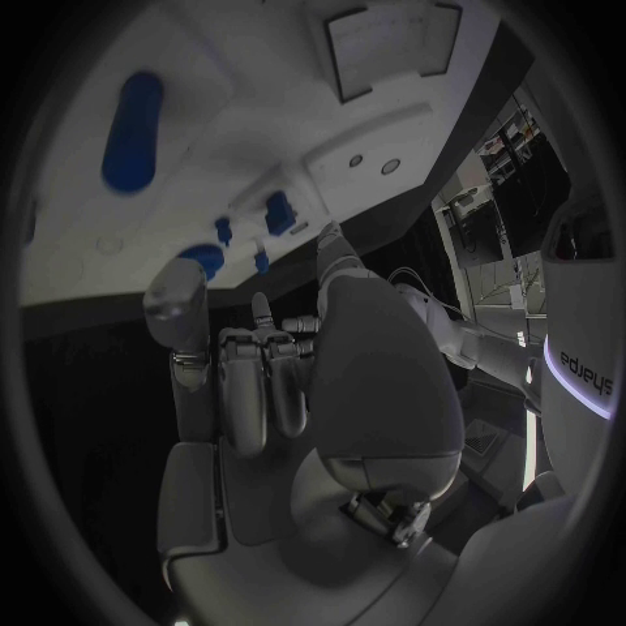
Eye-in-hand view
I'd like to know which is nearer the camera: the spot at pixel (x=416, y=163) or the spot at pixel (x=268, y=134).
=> the spot at pixel (x=268, y=134)
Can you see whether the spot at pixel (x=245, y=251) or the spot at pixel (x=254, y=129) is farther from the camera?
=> the spot at pixel (x=245, y=251)
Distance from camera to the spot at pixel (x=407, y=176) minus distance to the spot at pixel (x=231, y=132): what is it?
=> 10.6 centimeters
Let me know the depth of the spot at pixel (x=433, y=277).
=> 102.3 centimeters
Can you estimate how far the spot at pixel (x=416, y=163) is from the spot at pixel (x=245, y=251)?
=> 23.5 centimeters
